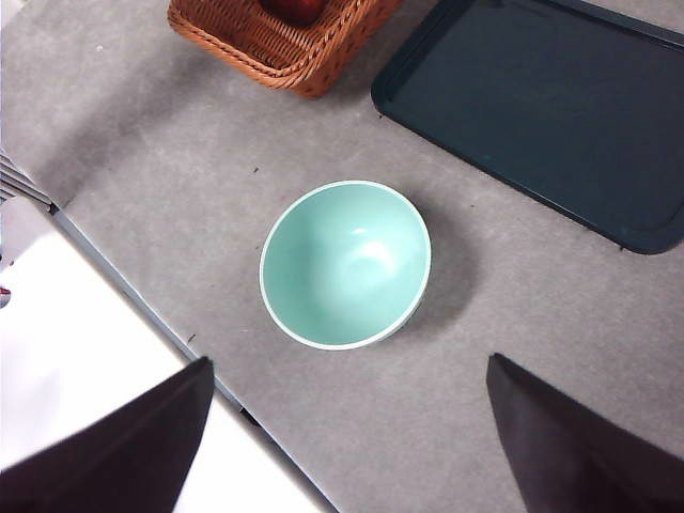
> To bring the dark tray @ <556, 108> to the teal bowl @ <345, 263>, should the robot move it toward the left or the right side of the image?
Left.
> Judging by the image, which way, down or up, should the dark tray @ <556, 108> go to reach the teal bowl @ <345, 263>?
Down.
